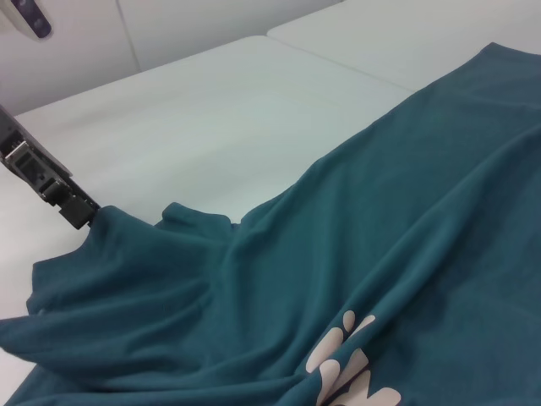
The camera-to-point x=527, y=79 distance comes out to 563 millimetres.
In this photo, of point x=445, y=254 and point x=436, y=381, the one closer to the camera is point x=436, y=381.
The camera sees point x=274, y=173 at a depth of 499 millimetres.
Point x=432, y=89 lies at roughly 584 millimetres from the camera.
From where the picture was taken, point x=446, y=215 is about 367 millimetres away.
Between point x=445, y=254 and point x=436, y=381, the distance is 93 millimetres.
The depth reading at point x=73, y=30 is 789 millimetres.
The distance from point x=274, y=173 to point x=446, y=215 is 184 millimetres.
